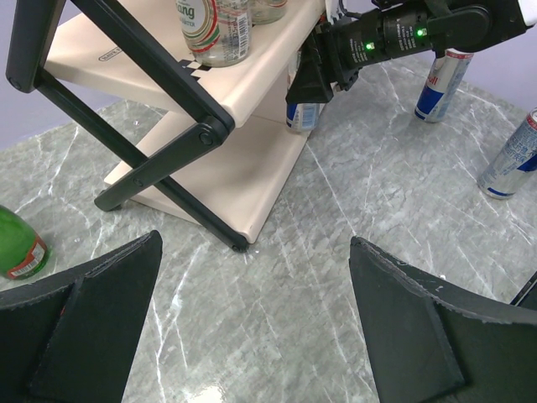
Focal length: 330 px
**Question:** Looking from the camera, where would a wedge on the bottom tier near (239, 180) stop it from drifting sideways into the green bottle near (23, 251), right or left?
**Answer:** Left.

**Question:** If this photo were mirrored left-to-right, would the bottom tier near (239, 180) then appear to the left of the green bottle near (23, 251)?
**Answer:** Yes.

